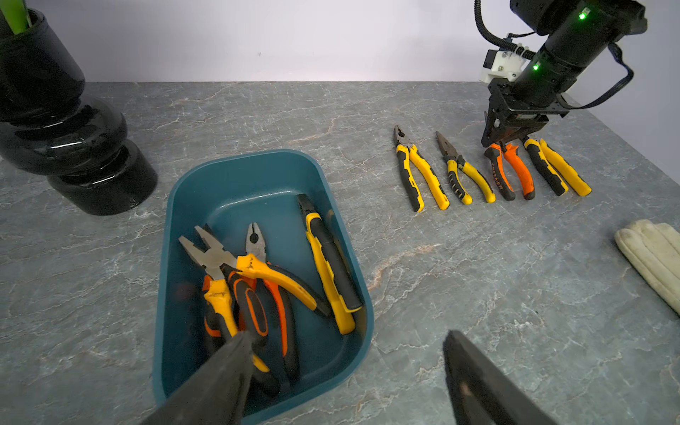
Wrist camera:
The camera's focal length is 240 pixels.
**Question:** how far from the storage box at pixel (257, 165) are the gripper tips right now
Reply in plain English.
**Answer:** The distance from the fingertips to the storage box at pixel (257, 165) is 25.7 cm.

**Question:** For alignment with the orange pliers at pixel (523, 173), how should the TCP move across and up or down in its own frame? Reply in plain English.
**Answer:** In the gripper's own frame, pointing the fingers straight at the orange pliers at pixel (523, 173) calls for a shift of 29.2 cm to the right and 3.8 cm down.

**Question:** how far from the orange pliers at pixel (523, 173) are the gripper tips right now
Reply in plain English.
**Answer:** The distance from the fingertips to the orange pliers at pixel (523, 173) is 42.6 cm.

